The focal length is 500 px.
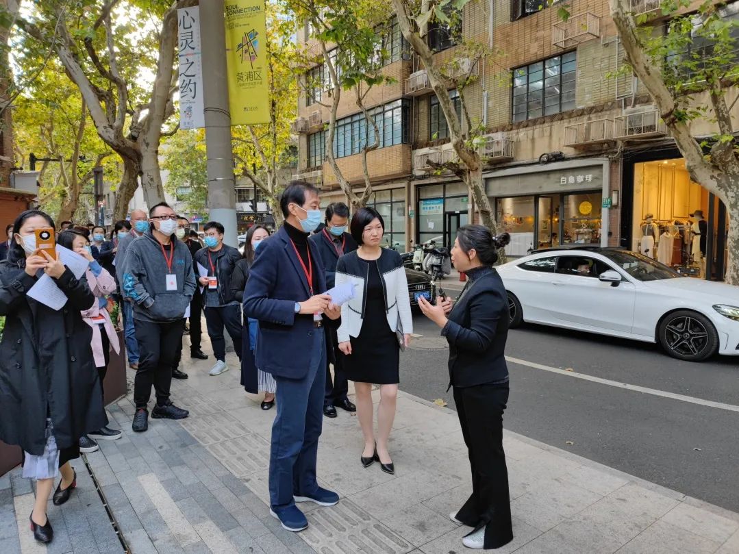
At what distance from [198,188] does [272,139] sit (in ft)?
80.6

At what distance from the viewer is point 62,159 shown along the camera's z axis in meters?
21.7

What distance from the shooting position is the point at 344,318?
3.71 metres

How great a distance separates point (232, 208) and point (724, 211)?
1366cm

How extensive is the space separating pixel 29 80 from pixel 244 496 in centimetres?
763

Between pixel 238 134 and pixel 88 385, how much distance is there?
68.2 ft

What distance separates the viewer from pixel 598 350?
775 cm

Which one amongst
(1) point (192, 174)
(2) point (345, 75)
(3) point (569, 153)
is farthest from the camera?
(1) point (192, 174)

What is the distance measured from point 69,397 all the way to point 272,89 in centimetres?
1744

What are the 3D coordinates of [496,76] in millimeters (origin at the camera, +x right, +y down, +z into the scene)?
(4581, -7222, 18149)

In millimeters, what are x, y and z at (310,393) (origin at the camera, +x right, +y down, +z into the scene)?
(-371, 733, 3177)

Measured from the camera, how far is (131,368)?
6846mm

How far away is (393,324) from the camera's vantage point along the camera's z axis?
3731 mm

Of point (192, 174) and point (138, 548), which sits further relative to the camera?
point (192, 174)

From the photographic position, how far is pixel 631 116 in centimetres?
1459

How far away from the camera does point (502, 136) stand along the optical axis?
61.2 ft

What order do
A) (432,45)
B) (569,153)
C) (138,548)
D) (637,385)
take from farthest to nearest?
(432,45), (569,153), (637,385), (138,548)

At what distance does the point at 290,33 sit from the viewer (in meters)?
16.0

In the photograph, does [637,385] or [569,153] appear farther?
[569,153]

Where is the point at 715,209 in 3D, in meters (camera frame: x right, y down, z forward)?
(9.74, -1.89, 14.21)

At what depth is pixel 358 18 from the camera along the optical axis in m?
15.5

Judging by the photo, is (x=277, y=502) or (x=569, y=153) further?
(x=569, y=153)

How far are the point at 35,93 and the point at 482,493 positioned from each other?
14.9 m
